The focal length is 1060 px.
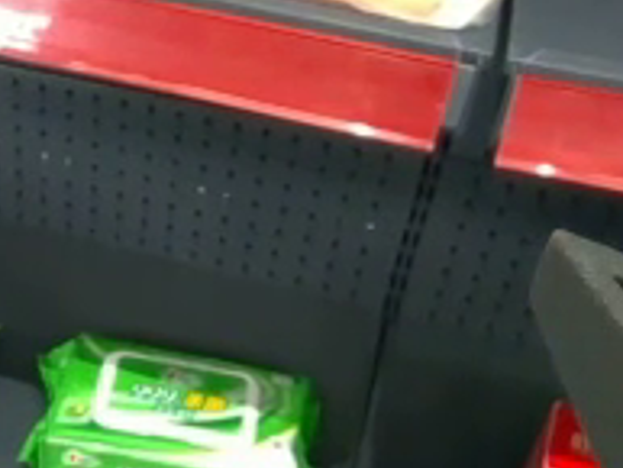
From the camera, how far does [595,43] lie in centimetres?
49.0

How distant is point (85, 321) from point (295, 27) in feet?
1.391

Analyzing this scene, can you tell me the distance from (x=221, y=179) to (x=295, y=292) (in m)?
0.118

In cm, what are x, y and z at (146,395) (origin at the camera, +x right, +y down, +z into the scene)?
(-11.0, 10.8, 69.8)

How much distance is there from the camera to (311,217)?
835mm

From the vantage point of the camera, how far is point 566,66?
471 millimetres

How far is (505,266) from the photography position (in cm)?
83.8

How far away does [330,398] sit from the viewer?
81.4 centimetres

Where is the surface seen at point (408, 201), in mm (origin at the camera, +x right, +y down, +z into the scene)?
(66, -22, 815)

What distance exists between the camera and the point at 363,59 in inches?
18.47

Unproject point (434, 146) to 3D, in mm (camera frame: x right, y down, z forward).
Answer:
(48, -36, 471)

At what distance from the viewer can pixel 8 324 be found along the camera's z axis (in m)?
0.805

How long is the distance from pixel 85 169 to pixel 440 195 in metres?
0.273

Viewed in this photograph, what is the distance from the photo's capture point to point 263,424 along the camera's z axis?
705 mm

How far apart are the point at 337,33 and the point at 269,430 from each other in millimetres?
320

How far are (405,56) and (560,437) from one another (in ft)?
1.042

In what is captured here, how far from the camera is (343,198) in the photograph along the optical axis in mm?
819
